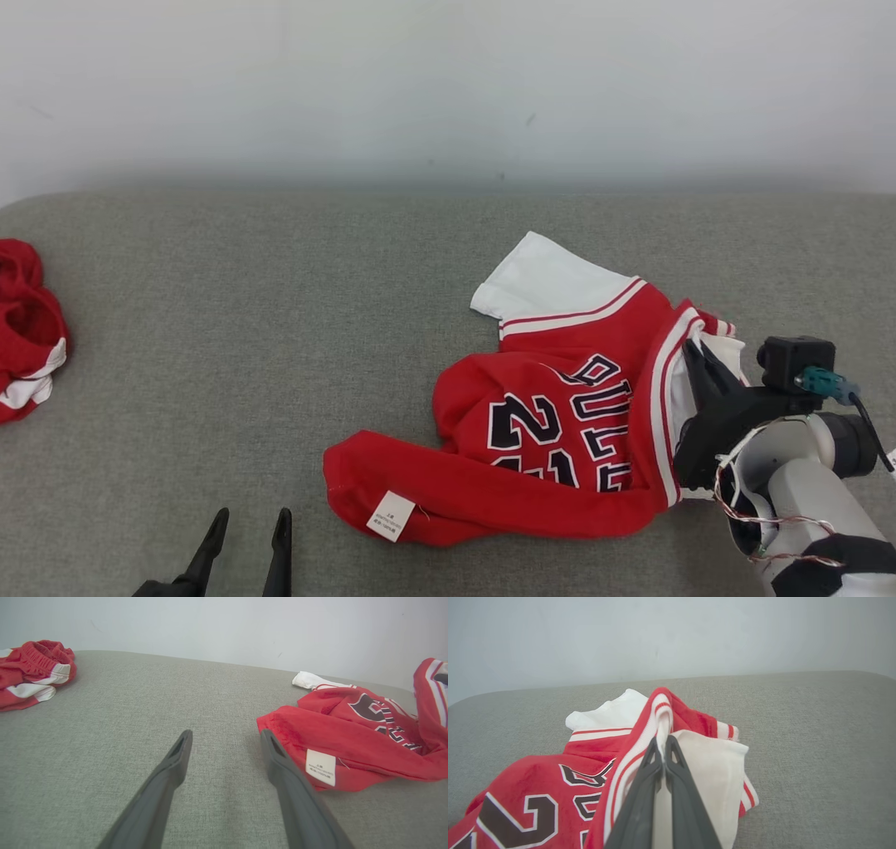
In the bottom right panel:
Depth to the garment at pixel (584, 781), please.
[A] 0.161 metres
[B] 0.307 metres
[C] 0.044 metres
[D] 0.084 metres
[A] 0.161 metres
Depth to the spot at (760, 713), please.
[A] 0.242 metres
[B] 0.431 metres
[A] 0.242 metres
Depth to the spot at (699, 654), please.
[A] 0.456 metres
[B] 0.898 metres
[A] 0.456 metres
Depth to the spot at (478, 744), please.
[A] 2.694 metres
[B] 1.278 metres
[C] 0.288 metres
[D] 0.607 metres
[C] 0.288 metres
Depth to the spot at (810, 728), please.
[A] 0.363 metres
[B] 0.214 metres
[B] 0.214 metres
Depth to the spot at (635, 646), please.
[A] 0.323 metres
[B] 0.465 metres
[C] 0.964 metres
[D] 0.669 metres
[B] 0.465 metres
